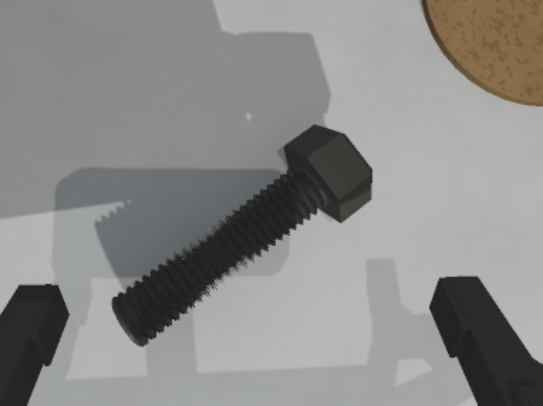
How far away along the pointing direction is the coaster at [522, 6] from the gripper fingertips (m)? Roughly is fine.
0.13 m
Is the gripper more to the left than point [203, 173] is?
No
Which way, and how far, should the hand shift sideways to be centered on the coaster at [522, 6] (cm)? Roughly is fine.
13 cm right
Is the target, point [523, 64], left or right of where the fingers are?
Right
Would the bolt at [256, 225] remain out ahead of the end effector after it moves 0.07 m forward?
No
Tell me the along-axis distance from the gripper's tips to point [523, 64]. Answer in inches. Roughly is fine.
4 in
